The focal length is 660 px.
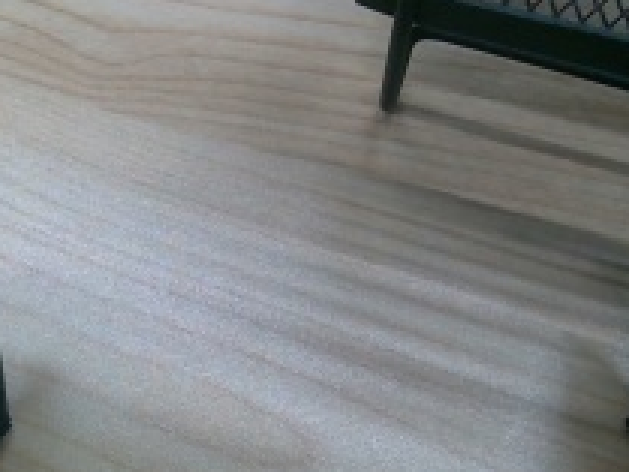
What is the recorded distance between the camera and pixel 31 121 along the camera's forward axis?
4.61 inches

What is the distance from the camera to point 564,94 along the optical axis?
0.127 m

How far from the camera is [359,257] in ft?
0.354

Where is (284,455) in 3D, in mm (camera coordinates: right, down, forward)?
(-4, 31, 92)

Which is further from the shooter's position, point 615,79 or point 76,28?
point 76,28

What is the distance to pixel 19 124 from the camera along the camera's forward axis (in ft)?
0.382

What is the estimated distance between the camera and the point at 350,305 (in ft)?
0.341

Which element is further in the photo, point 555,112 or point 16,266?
point 555,112

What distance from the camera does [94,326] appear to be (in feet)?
0.326

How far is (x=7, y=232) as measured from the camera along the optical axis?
0.106 metres

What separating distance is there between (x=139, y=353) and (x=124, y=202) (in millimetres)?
27

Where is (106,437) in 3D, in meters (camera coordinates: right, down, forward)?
(-0.030, 0.029, 0.092)

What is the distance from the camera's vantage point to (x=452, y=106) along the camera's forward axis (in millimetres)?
124

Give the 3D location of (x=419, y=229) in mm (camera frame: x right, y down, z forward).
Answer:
(17, -1, 111)

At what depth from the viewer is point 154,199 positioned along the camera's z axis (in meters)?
0.111

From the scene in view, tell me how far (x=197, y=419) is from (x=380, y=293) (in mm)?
35

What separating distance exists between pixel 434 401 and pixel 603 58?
0.174 ft

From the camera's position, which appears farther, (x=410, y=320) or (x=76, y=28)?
(x=76, y=28)

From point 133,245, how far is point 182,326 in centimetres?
1.7

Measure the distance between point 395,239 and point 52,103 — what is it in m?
0.068
